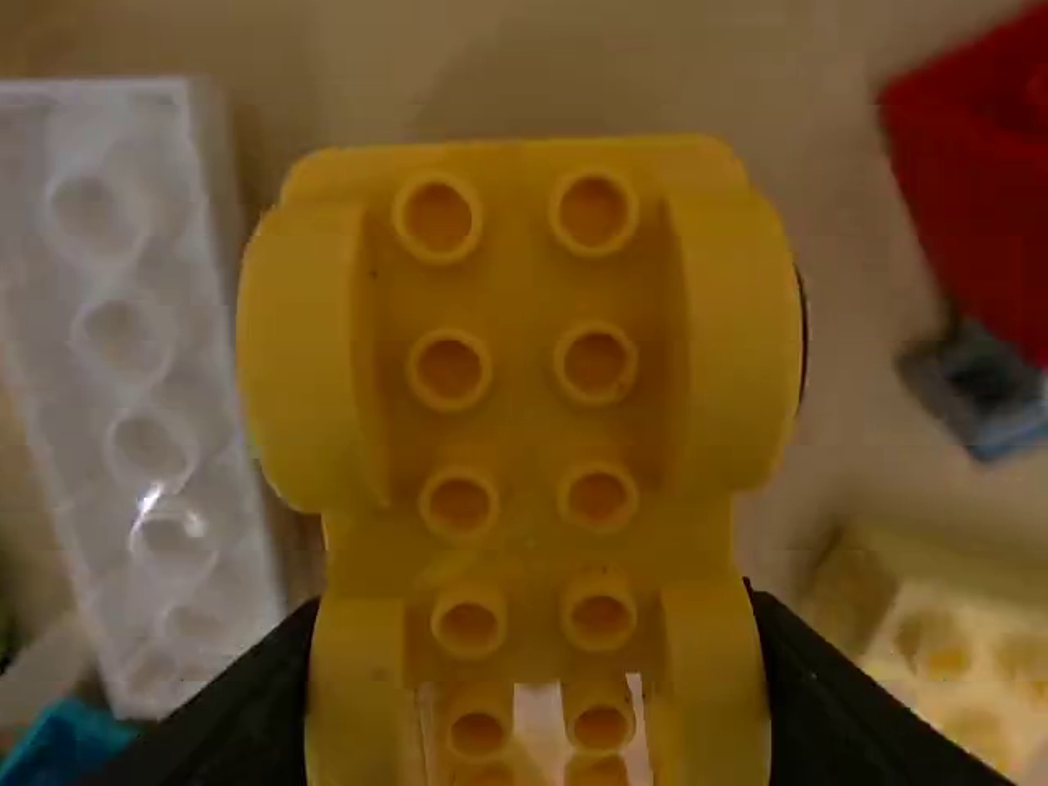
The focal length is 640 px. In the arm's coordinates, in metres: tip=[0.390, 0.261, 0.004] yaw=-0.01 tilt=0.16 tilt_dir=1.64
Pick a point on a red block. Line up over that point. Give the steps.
Red block: pixel (983, 187)
Spot straight below the gripper: (541, 631)
Gap right in the image ≈ 0.054 m
Gap up in the image ≈ 0.063 m
Image right, in the arm's axes = (cos(yaw), sin(yaw)) = (cos(-0.01), sin(-0.01)) = (1.000, -0.010)
Image up, in the arm's axes = (-sin(yaw), cos(yaw)) = (0.010, 1.000)
Move = gap right * image right + gap up * image up = 0.054 * (1.000, -0.010) + 0.063 * (0.010, 1.000) = (0.055, 0.062) m
Goal = tip + move = (0.390, 0.261) + (0.055, 0.062) = (0.445, 0.323) m
Distance to move = sqrt(0.055^2 + 0.062^2) = 0.083 m
Lined up before moving (within 0.02 m)? 0.083 >= 0.02, so no
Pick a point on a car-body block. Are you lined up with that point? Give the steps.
Car-body block: pixel (536, 377)
Spot straight below the gripper: (541, 631)
Gap right in the image ≈ 0.000 m
Gap up in the image ≈ 0.043 m
Image right, in the arm's axes = (cos(yaw), sin(yaw)) = (cos(-0.01), sin(-0.01)) = (1.000, -0.010)
Image up, in the arm's axes = (-sin(yaw), cos(yaw)) = (0.010, 1.000)
Move = gap right * image right + gap up * image up = 0.000 * (1.000, -0.010) + 0.043 * (0.010, 1.000) = (0.000, 0.043) m
Goal = tip + move = (0.390, 0.261) + (0.000, 0.043) = (0.390, 0.304) m
Distance to move = sqrt(0.000^2 + 0.043^2) = 0.043 m
Lined up (within 0.02 m)? 0.043 >= 0.02, so no
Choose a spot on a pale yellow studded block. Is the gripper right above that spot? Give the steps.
Pale yellow studded block: pixel (948, 644)
Spot straight below the gripper: (541, 631)
Gap right in the image ≈ 0.064 m
Gap up in the image ≈ -0.005 m
Image right, in the arm's axes = (cos(yaw), sin(yaw)) = (cos(-0.01), sin(-0.01)) = (1.000, -0.010)
Image up, in the arm's axes = (-sin(yaw), cos(yaw)) = (0.010, 1.000)
Move = gap right * image right + gap up * image up = 0.064 * (1.000, -0.010) + (-0.005) * (0.010, 1.000) = (0.064, -0.006) m
Goal = tip + move = (0.390, 0.261) + (0.064, -0.006) = (0.454, 0.255) m
Distance to move = sqrt(0.064^2 + (-0.006)^2) = 0.064 m
Lined up (within 0.02 m)? 0.064 >= 0.02, so no
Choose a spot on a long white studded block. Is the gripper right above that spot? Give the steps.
Long white studded block: pixel (149, 377)
Spot straight below the gripper: (541, 631)
Gap right in the image ≈ -0.058 m
Gap up in the image ≈ 0.036 m
Image right, in the arm's axes = (cos(yaw), sin(yaw)) = (cos(-0.01), sin(-0.01)) = (1.000, -0.010)
Image up, in the arm's axes = (-sin(yaw), cos(yaw)) = (0.010, 1.000)
Move = gap right * image right + gap up * image up = -0.058 * (1.000, -0.010) + 0.036 * (0.010, 1.000) = (-0.058, 0.037) m
Goal = tip + move = (0.390, 0.261) + (-0.058, 0.037) = (0.332, 0.298) m
Distance to move = sqrt((-0.058)^2 + 0.037^2) = 0.069 m
Lined up (within 0.02 m)? 0.069 >= 0.02, so no
